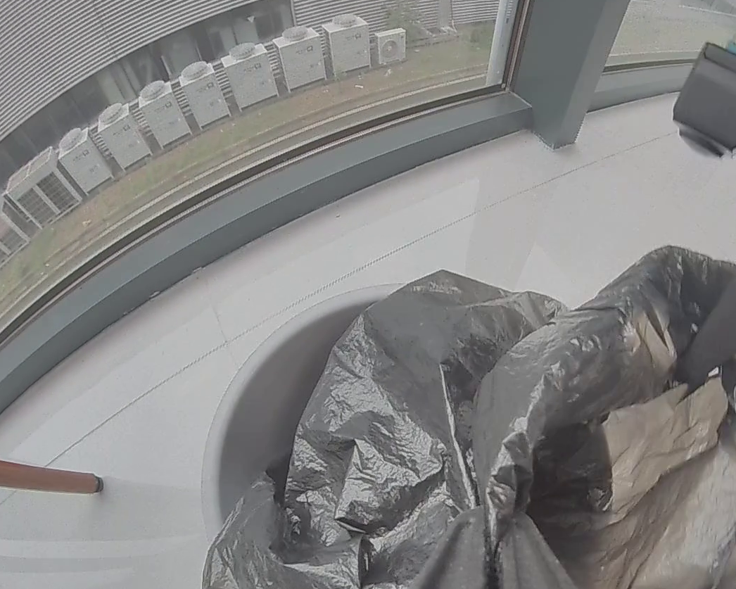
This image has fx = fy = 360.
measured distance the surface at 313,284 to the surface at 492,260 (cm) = 26
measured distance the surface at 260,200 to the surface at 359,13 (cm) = 31
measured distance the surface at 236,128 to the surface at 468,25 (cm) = 42
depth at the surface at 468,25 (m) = 0.56
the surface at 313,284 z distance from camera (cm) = 54
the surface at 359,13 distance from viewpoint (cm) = 49
